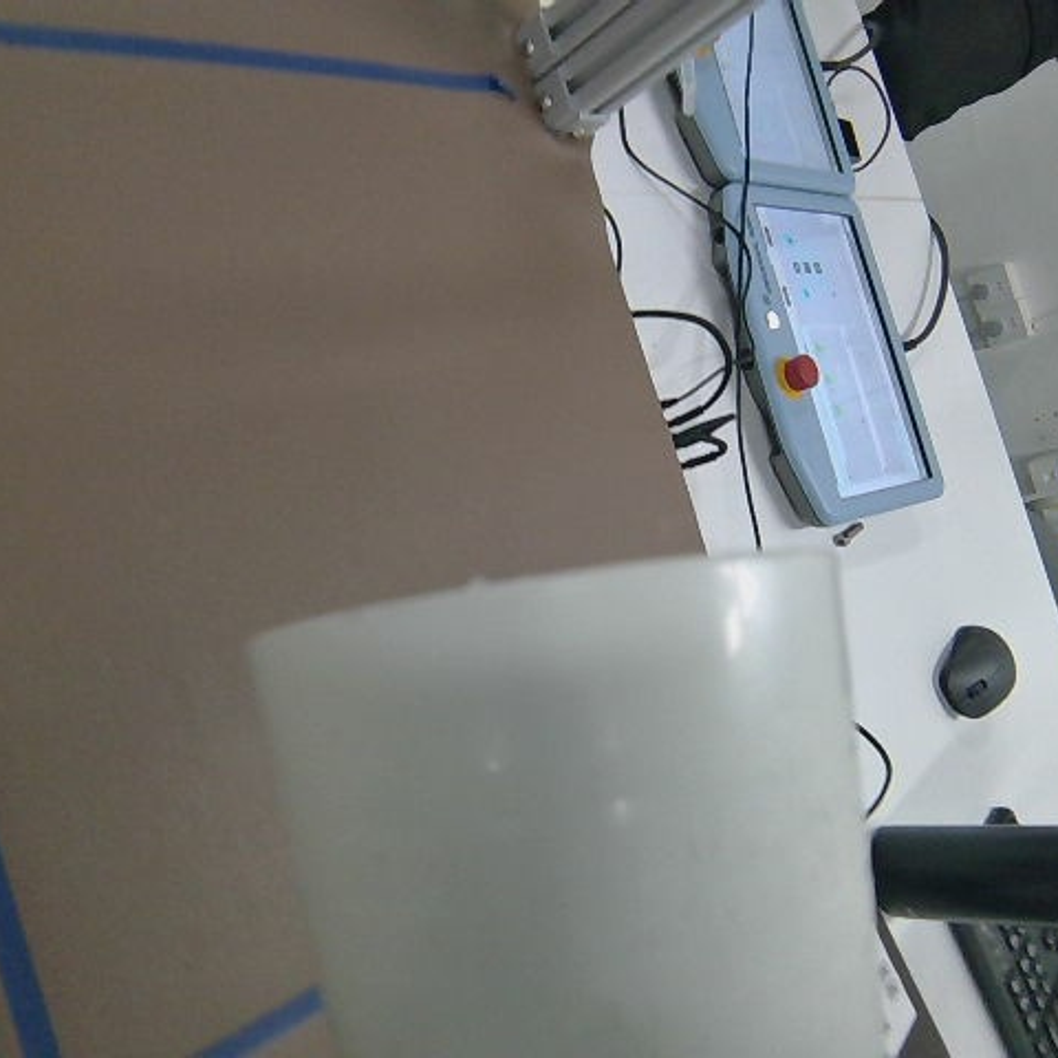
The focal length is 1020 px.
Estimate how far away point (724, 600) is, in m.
0.13
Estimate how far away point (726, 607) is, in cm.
12.9
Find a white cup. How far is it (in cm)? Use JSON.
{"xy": [463, 743], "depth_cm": 13.2}
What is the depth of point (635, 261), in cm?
77.9
